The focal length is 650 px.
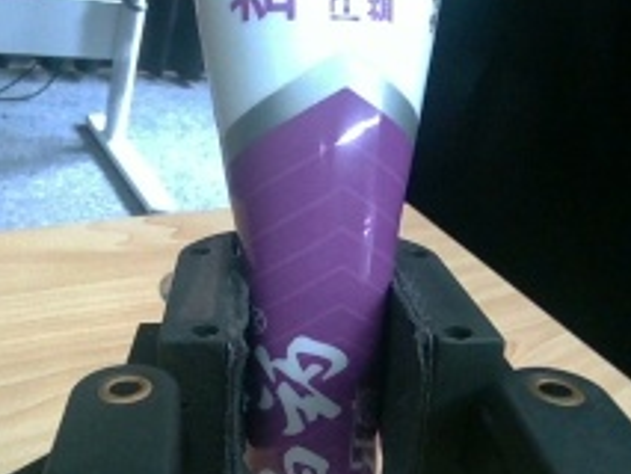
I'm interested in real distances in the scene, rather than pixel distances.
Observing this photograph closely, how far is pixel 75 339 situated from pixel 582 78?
1162 millimetres

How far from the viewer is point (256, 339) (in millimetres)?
90

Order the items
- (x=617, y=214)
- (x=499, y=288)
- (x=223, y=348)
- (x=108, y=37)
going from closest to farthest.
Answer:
(x=223, y=348)
(x=499, y=288)
(x=617, y=214)
(x=108, y=37)

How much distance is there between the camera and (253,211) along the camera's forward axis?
8.7cm

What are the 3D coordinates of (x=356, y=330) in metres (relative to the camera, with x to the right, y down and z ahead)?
(0.005, 0.013, 0.089)

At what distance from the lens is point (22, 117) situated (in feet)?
5.683

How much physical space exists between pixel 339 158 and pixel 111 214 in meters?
1.471

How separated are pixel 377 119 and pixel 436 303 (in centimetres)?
2.5

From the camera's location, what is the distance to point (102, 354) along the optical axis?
1.029ft

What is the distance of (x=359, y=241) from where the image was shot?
0.087 metres

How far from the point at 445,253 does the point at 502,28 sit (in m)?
0.984

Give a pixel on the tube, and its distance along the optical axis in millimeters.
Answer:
(318, 282), 87 millimeters

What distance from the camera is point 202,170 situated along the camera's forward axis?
1.784 meters

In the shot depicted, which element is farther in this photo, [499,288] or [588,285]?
[588,285]

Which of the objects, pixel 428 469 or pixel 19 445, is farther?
pixel 19 445

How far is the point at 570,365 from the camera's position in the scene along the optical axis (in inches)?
17.60

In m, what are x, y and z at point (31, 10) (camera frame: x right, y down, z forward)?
(-0.654, -0.521, 1.433)

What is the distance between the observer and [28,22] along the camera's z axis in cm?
144.4
